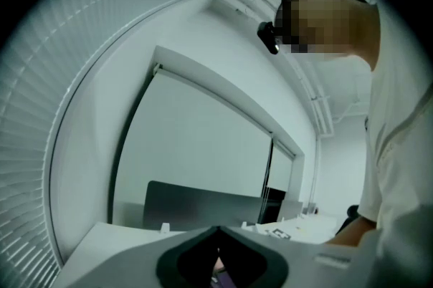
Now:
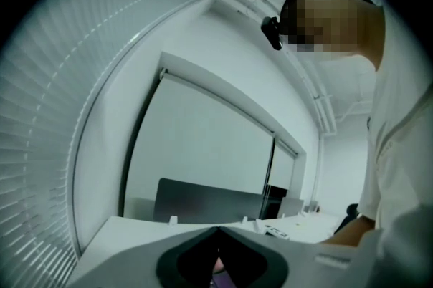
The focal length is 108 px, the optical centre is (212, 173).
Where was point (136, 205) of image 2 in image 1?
[125, 211]
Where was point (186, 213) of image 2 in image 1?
[178, 219]
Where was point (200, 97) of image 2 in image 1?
[195, 94]
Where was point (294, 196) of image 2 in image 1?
[293, 198]
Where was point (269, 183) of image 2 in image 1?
[268, 185]
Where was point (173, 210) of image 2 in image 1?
[164, 216]
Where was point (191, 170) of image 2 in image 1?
[184, 172]
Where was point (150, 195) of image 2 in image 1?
[139, 199]
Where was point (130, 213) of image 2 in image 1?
[119, 220]
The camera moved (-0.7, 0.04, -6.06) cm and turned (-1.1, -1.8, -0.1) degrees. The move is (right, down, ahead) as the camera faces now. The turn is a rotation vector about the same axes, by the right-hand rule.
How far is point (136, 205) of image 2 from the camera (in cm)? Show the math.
In image 1: (125, 211)
Lens distortion: too large to triangulate
Depth by eye: about 62.4 cm
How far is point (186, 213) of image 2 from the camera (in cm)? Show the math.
In image 1: (178, 219)
Lens distortion: small
Without the rotation = (178, 219) rotated by (1.1, 1.8, 0.1) degrees = (182, 216)
Disparity in x = 182 - 186 = -4 px, too small to triangulate
Depth by eye: about 58.9 cm
